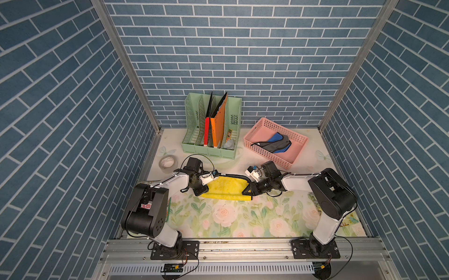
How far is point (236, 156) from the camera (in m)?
1.076
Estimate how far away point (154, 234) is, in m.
0.451
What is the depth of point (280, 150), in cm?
103.7
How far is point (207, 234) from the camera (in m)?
0.793
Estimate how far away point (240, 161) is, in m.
1.054
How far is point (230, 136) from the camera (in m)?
1.169
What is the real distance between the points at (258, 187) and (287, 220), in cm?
21.4
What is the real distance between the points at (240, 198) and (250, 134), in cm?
42.2
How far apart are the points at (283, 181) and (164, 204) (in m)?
0.450
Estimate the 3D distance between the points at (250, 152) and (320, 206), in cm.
60.3
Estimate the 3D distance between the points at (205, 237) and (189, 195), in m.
0.224
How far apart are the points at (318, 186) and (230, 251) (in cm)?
50.1
